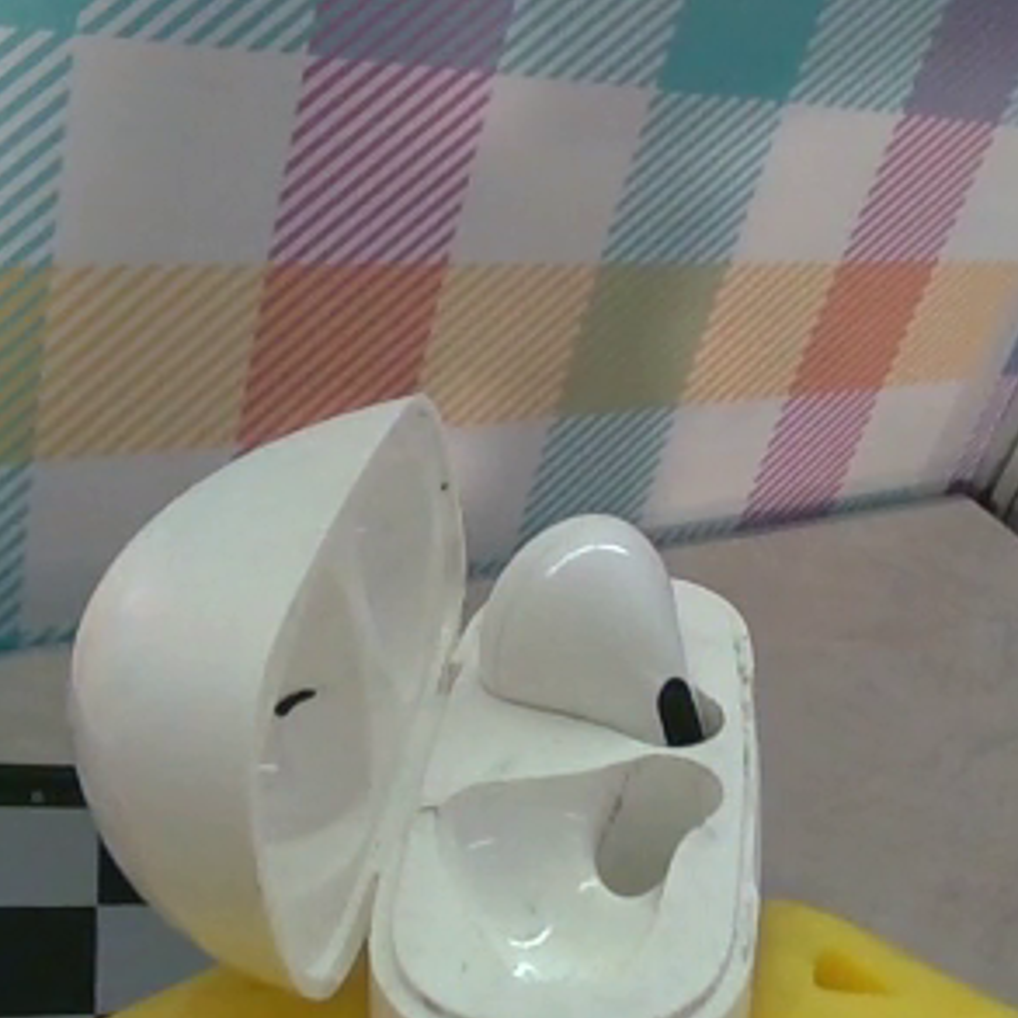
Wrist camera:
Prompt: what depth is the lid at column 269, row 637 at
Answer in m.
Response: Roughly 0.067 metres

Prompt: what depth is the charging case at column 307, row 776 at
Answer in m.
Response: Roughly 0.071 metres

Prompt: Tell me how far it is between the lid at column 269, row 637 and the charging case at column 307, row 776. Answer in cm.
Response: Roughly 0.9 centimetres

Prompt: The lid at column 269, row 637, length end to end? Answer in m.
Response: Roughly 0.032 metres

